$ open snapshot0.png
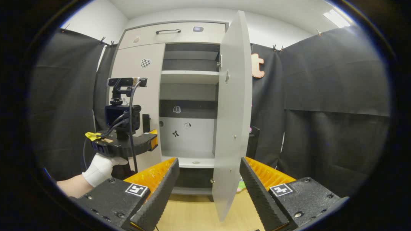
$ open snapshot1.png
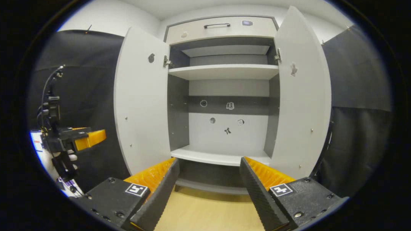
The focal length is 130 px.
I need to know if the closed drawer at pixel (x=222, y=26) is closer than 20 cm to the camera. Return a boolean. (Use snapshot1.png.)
False
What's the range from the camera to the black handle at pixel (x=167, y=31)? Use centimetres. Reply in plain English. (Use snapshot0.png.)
Roughly 40.9 cm.
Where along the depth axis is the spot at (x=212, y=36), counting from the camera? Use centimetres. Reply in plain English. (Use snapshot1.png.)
I'd say 40.6 cm.
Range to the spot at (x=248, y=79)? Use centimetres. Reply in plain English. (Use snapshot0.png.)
I'd say 20.4 cm.
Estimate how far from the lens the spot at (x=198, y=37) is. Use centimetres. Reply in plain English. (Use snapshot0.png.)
42.3 cm, roughly.
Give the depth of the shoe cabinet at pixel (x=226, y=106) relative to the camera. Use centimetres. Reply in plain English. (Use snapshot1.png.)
I'd estimate 69.0 cm.
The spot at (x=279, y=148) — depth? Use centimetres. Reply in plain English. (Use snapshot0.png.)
Approximately 111.0 cm.
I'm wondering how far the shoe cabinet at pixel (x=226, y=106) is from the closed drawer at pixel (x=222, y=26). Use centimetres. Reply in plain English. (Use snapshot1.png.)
My estimate is 48.6 cm.
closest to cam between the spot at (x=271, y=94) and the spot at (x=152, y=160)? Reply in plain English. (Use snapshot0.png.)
The spot at (x=152, y=160) sits closer.
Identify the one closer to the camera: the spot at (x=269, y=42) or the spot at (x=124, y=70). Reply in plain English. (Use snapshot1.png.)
The spot at (x=124, y=70), it seems.
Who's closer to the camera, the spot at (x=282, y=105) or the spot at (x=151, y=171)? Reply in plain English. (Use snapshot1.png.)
The spot at (x=151, y=171), it seems.
